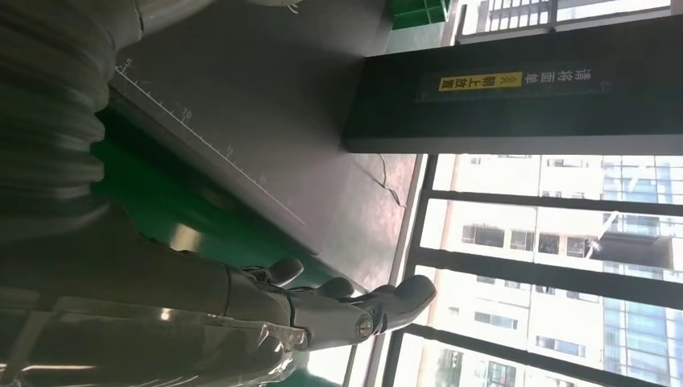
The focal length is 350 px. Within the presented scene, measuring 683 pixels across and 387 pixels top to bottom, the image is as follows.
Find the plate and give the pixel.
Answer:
(283,97)

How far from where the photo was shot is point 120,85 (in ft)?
0.670

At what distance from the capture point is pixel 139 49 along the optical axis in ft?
0.704

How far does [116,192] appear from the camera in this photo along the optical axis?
0.285m
